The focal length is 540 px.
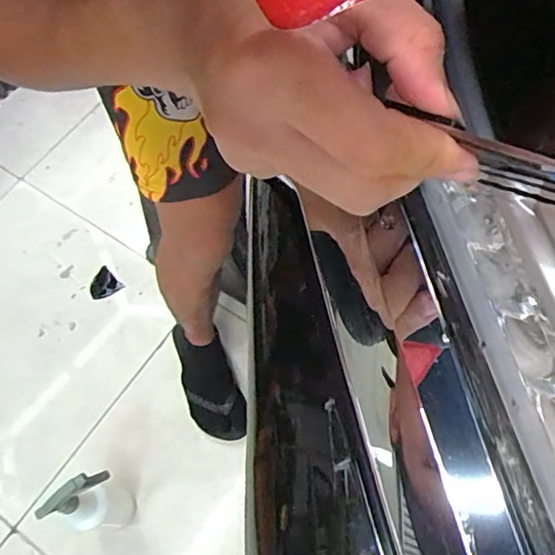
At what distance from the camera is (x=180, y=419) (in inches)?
45.35

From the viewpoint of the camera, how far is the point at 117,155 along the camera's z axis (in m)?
1.447

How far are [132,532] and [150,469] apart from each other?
0.131 metres

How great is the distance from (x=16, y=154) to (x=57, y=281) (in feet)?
1.345

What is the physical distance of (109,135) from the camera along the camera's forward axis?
1462 millimetres

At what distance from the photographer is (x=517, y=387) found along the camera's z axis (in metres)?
0.186

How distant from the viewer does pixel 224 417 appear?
1.082 meters

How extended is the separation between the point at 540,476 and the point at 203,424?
985 mm

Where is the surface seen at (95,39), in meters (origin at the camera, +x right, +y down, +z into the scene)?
(-0.090, -0.117, 0.268)

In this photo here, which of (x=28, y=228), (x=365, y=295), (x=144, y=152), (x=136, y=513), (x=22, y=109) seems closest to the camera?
(x=365, y=295)

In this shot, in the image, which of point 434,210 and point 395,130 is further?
point 434,210

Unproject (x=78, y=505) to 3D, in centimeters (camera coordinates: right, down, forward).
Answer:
(-32.1, 36.8, 87.7)

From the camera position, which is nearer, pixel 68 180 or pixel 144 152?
pixel 144 152

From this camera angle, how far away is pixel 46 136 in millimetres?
1460

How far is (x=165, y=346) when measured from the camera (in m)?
1.216

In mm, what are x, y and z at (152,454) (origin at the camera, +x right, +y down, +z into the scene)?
(-256, 363, 1113)

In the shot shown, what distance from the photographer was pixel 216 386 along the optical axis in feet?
3.625

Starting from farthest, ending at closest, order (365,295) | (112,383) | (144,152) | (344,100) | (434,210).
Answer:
1. (112,383)
2. (144,152)
3. (365,295)
4. (434,210)
5. (344,100)

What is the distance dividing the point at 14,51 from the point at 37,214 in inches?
44.04

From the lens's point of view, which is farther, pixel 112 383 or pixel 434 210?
pixel 112 383

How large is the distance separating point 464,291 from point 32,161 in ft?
4.697

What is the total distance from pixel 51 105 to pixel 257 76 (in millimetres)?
1516

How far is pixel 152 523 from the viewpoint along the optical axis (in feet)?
3.424
